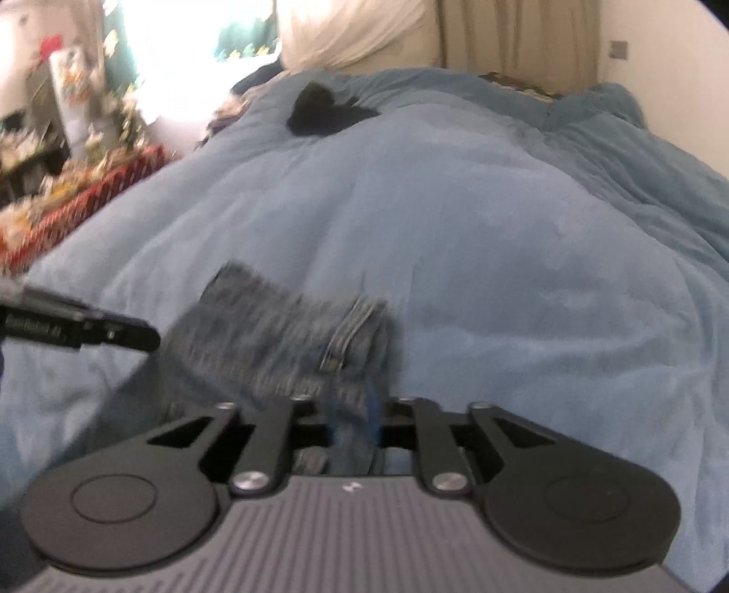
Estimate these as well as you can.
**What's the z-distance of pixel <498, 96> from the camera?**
Around 1065 mm.

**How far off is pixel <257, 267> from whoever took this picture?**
Around 324 mm.

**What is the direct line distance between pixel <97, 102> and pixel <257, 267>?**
Around 2923 mm.

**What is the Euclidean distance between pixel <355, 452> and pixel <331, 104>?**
Around 1112 mm.

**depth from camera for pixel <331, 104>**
Around 979 mm.

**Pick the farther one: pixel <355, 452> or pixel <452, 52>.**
Pixel <452, 52>.

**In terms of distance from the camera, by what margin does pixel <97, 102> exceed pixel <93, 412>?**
Around 1585 mm.

